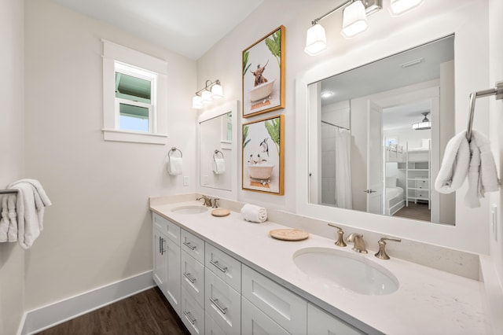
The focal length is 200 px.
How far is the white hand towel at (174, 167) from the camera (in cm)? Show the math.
Opposite edges: (175, 156), (175, 175)
Real size ≈ 21.2 cm
Size in pixels = 175 − 156 = 19 px
Distance from the camera = focal length × real size / size in pixels = 200 × 21.2 / 19 = 223.2 cm
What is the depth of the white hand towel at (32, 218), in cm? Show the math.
Opposite edges: (18, 180), (30, 247)
Real size ≈ 36.2 cm
Size in pixels = √((30 − 18)² + (247 − 180)²) = 68 px
Distance from the camera = focal length × real size / size in pixels = 200 × 36.2 / 68 = 106.5 cm
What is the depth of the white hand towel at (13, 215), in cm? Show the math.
Opposite edges: (12, 194), (12, 242)
Real size ≈ 25.0 cm
Size in pixels = 242 − 194 = 48 px
Distance from the camera = focal length × real size / size in pixels = 200 × 25.0 / 48 = 104.2 cm
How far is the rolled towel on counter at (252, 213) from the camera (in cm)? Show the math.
Opposite edges: (240, 211), (267, 215)
Real size ≈ 21.3 cm
Size in pixels = √((267 − 240)² + (215 − 211)²) = 27 px
Distance from the camera = focal length × real size / size in pixels = 200 × 21.3 / 27 = 157.8 cm
